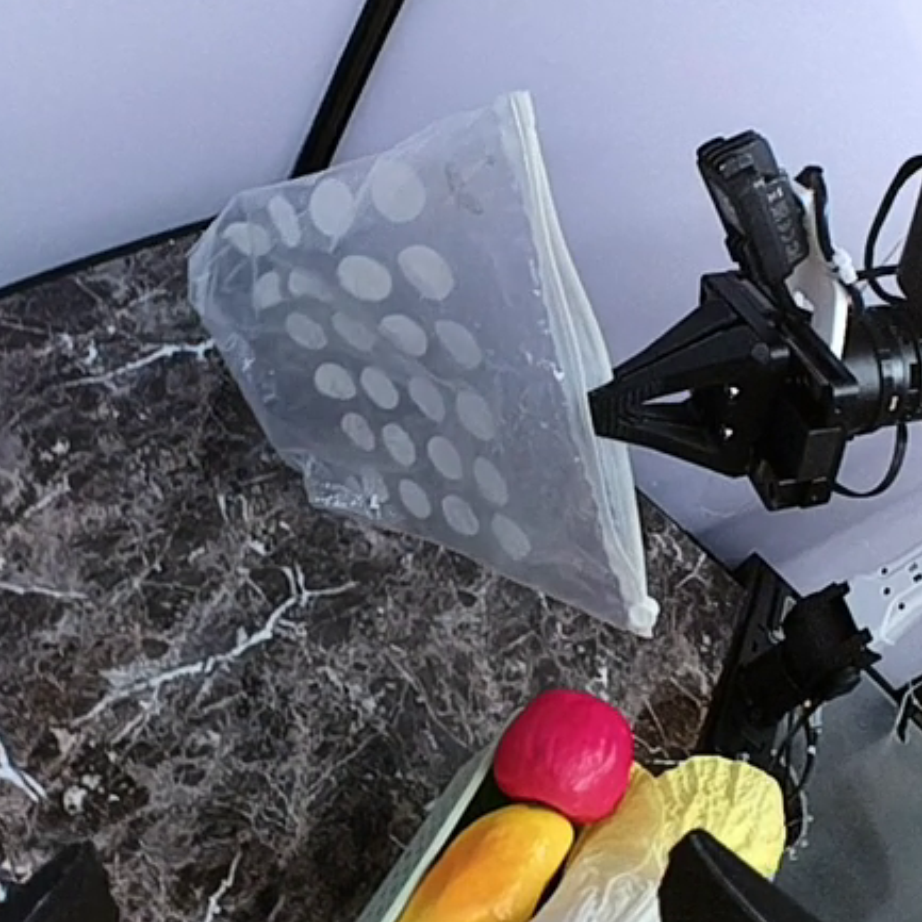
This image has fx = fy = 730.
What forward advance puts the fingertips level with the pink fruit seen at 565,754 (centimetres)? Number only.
20.2

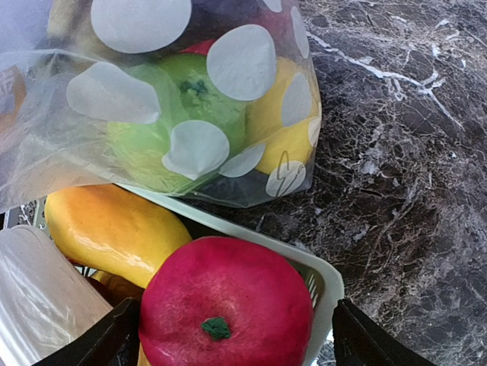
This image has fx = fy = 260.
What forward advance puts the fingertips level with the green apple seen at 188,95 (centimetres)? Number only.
2.3

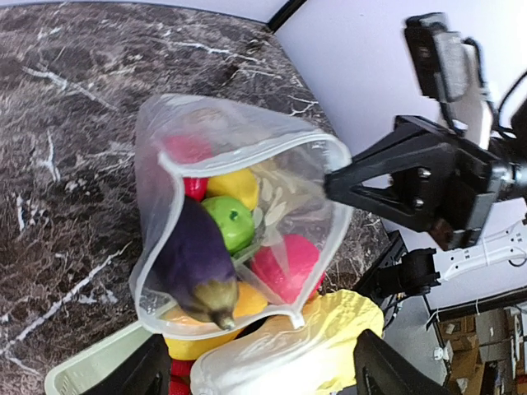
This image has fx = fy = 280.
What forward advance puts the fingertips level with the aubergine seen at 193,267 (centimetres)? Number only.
9.5

